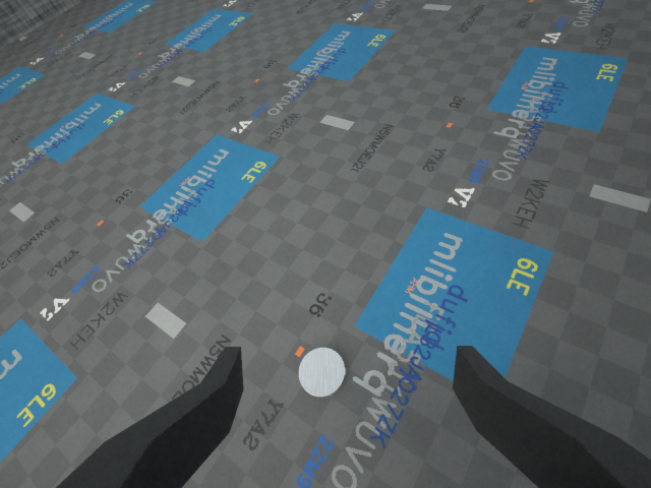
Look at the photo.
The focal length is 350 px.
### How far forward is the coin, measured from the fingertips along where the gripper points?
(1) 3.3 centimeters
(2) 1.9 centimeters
1

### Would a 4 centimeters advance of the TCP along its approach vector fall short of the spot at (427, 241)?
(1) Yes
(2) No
1

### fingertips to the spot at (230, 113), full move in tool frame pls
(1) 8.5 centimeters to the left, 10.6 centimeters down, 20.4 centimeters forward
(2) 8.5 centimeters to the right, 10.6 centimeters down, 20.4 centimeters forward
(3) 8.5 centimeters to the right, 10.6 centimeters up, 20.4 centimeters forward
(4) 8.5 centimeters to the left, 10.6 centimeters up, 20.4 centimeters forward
4

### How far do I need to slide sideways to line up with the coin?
0.9 centimeters to the left

